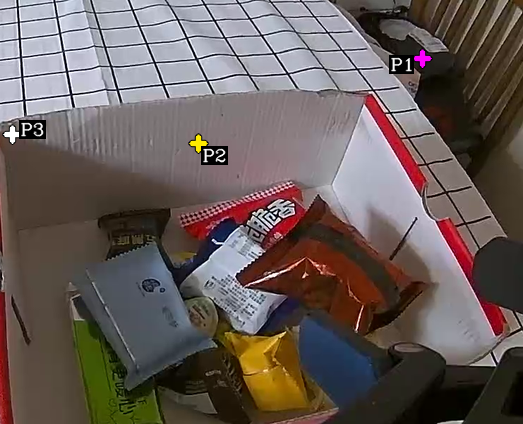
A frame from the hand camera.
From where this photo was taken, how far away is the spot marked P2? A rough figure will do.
The picture puts the spot marked P2 at a depth of 38 cm.
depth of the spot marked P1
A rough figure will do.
The spot marked P1 sits 115 cm from the camera.
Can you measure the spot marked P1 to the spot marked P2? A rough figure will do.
In the real scene, the spot marked P1 and the spot marked P2 are separated by 92 cm, point to point.
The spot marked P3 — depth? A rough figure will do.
Along the camera's viewing axis, the spot marked P3 is 31 cm out.
